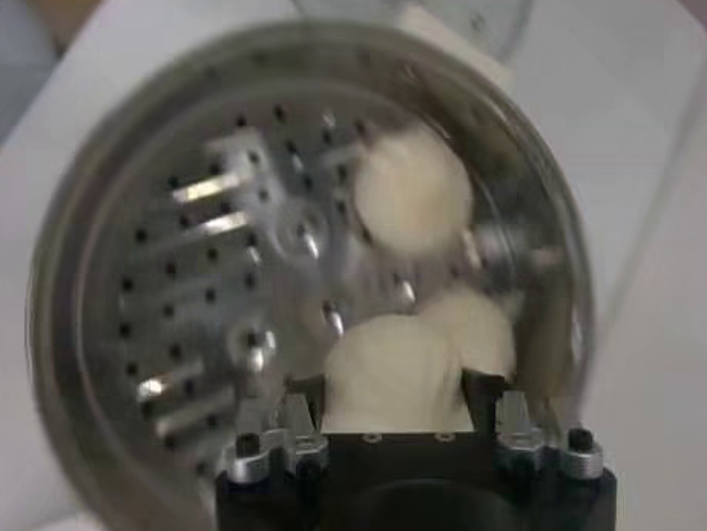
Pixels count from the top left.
depth reading for the point at (82, 206): 9.5 inches
the point at (651, 346) vs the point at (16, 237) nearer camera: The point at (16, 237)
depth at the point at (71, 323): 10.4 inches
depth at the point at (23, 350): 16.0 inches
depth to the point at (537, 281): 13.4 inches
